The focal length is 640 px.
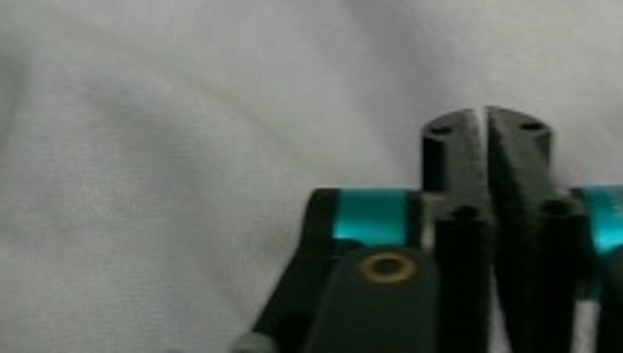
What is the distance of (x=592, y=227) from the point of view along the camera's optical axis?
0.075 metres

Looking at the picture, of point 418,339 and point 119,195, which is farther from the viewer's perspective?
point 119,195

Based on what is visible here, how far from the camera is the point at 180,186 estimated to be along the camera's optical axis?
0.126m

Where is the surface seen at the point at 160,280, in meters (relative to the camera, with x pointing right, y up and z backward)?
(-0.026, -0.018, -0.120)

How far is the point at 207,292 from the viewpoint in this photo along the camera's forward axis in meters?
0.119

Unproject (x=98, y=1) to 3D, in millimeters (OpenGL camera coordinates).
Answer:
(-47, 40, -152)

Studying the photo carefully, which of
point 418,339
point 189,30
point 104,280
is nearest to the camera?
point 418,339

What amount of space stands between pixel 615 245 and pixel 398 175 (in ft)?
0.198

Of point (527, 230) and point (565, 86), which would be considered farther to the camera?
point (565, 86)

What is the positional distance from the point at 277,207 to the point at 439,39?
0.051 metres

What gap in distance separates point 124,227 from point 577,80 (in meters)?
0.095

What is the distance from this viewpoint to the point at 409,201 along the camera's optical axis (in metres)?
0.084

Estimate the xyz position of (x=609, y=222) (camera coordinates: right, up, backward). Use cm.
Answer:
(3.7, -0.6, -7.5)

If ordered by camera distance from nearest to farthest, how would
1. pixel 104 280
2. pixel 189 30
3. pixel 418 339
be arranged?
pixel 418 339 → pixel 104 280 → pixel 189 30

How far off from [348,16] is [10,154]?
7.5 cm

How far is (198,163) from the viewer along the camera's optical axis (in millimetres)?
126

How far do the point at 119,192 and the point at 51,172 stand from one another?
0.012 m

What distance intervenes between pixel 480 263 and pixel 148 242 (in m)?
0.068

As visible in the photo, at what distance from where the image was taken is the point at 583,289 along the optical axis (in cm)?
7.7

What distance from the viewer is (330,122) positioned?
0.451 feet

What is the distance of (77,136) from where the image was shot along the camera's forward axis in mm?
127

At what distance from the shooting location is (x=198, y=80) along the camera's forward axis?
0.140 meters
